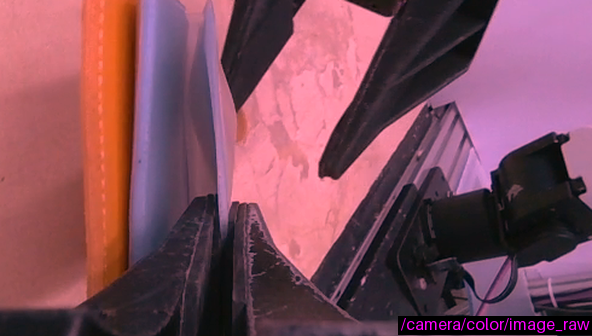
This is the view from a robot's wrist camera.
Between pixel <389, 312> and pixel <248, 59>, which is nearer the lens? pixel <248, 59>
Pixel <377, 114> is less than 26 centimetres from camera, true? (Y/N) Y
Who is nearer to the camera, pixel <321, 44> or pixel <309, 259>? pixel <309, 259>
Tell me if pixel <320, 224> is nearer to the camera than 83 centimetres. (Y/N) Y
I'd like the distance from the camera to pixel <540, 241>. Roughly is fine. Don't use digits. forty-three centimetres
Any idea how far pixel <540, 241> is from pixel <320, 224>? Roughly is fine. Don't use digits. eighteen centimetres
